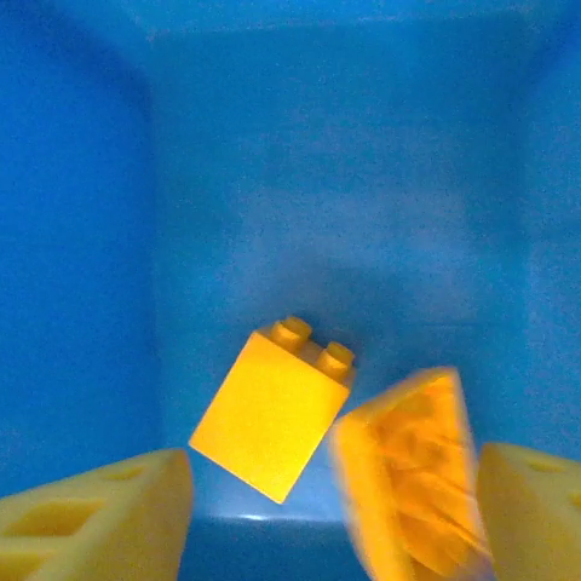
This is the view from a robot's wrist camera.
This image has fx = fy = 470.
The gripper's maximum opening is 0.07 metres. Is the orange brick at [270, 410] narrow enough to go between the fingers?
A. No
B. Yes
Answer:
B
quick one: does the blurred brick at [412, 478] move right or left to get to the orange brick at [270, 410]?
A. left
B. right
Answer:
A
